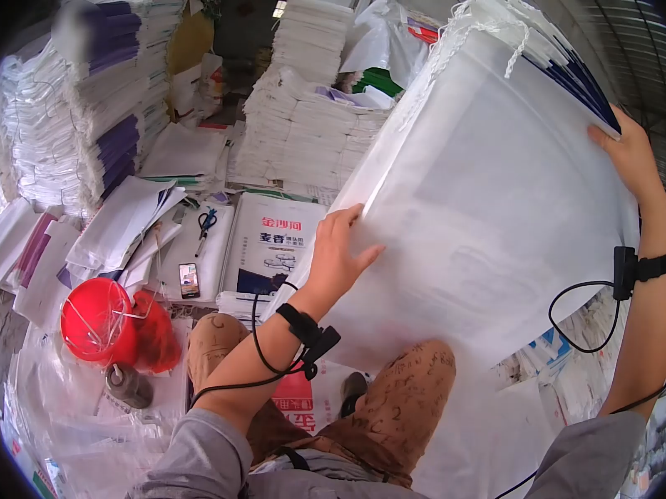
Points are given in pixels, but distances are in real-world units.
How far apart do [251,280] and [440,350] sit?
0.831 meters

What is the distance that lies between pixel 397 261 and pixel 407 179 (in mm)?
171

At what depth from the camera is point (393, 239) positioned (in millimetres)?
422

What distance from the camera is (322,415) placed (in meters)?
0.766

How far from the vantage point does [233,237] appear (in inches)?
44.77

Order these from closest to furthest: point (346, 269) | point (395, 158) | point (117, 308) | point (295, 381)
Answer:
1. point (395, 158)
2. point (346, 269)
3. point (117, 308)
4. point (295, 381)

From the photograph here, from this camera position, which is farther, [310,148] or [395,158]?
[310,148]

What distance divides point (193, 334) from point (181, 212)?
0.908 meters

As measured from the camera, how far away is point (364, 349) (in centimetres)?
67.7

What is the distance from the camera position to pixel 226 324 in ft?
1.360

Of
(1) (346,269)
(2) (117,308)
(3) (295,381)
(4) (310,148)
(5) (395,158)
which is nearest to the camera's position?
(5) (395,158)

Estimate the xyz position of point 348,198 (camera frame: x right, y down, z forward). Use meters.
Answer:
(0.025, -0.084, 0.420)

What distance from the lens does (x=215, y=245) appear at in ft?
3.438

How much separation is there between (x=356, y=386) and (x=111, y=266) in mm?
1061

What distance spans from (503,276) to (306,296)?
1.123 feet

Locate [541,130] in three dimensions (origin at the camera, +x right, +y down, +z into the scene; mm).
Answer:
(240, -140, 200)

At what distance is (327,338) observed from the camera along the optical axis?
386 mm

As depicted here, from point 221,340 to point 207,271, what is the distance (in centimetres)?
64.2

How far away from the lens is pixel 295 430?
0.427 metres

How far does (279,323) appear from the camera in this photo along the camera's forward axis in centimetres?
34.9

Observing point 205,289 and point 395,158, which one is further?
point 205,289

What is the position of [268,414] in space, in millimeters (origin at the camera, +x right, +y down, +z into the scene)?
(-128, 316, 407)

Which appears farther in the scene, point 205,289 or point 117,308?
point 205,289
